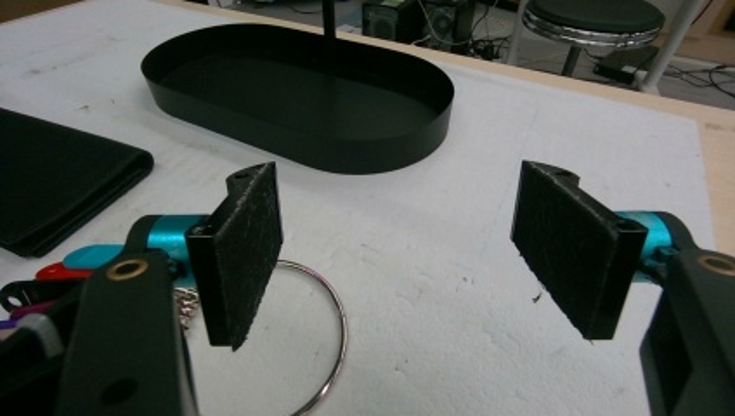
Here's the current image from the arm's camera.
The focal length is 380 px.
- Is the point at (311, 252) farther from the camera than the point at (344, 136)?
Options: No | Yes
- No
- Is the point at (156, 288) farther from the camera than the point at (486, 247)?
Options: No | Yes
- No
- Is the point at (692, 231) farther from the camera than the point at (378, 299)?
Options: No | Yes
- Yes
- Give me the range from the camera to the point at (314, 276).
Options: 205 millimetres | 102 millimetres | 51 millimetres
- 205 millimetres
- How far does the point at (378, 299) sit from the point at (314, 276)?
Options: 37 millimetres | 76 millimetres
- 37 millimetres
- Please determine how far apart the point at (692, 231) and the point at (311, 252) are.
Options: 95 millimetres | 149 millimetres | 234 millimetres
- 234 millimetres
